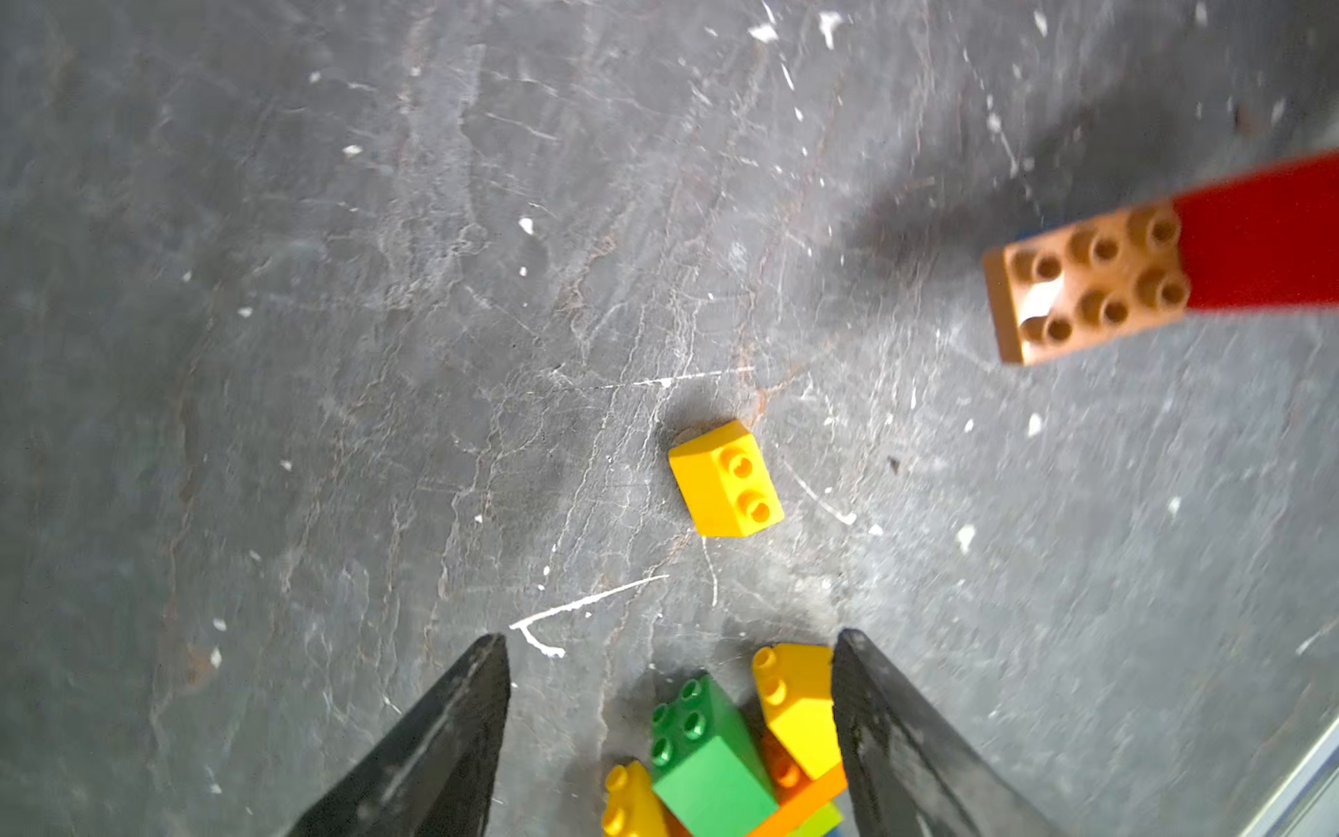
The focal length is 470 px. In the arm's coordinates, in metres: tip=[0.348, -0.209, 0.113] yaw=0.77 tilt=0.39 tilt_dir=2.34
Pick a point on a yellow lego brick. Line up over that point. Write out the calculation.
Yellow lego brick: pixel (718, 466)
Going straight down, the gripper lands at: (666, 511)
Offset right in the image: about 0.019 m
Offset up in the image: about 0.024 m
Image right, in the arm's axes = (cos(yaw), sin(yaw)) = (cos(0.77), sin(0.77)) = (0.718, 0.696)
Image up, in the arm's axes = (-sin(yaw), cos(yaw)) = (-0.696, 0.718)
Move = offset right * image right + offset up * image up = 0.019 * (0.718, 0.696) + 0.024 * (-0.696, 0.718) = (-0.003, 0.030) m
New position = tip + move = (0.348, -0.209) + (-0.003, 0.030) = (0.345, -0.179) m
Length of the move = sqrt((-0.003)^2 + 0.030^2) = 0.030 m
Already lined up (within 0.02 m)? 0.030 >= 0.02, so no
